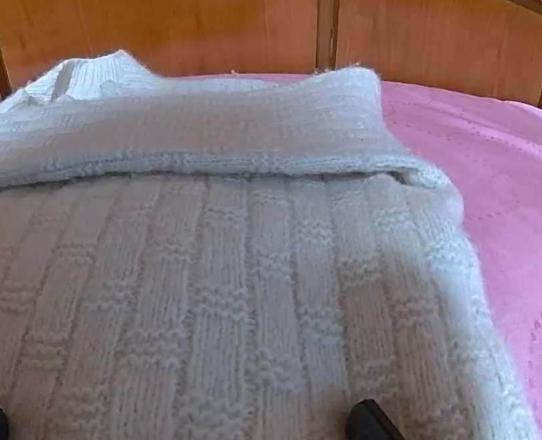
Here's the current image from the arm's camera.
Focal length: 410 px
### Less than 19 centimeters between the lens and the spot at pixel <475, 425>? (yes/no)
yes

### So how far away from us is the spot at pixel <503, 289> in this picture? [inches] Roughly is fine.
7 inches

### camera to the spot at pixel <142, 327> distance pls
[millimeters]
124 millimeters

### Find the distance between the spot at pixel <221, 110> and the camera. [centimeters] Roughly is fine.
25 centimeters

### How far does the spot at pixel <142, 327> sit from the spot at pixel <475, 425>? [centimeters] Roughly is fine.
11 centimeters

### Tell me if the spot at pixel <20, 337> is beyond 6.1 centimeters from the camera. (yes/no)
yes

